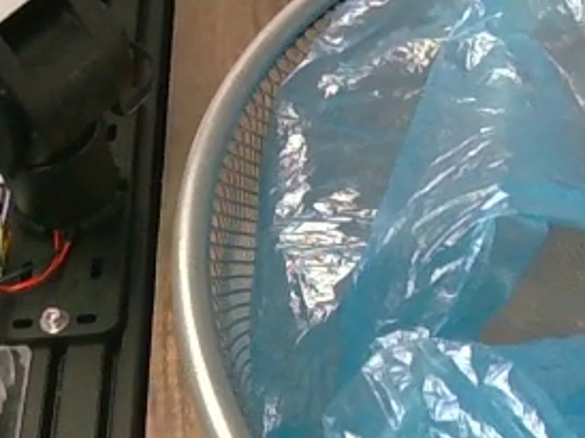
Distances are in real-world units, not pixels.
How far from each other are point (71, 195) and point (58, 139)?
2.29 inches

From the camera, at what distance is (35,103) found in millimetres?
410

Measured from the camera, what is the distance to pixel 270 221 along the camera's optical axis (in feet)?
0.614

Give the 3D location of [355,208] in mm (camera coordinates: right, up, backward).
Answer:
(14, 2, -185)

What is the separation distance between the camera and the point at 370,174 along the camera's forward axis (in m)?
0.191

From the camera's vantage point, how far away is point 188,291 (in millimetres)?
157

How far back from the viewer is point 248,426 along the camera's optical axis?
14.1 centimetres

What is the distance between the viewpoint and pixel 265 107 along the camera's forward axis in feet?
0.653

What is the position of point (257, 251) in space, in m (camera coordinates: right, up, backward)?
(-0.007, -0.007, -0.183)

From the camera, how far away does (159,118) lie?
0.578m

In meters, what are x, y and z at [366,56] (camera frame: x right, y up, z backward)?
(0.017, 0.037, -0.197)

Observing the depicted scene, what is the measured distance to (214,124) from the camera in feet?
0.609

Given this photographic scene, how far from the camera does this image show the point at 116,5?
658 millimetres
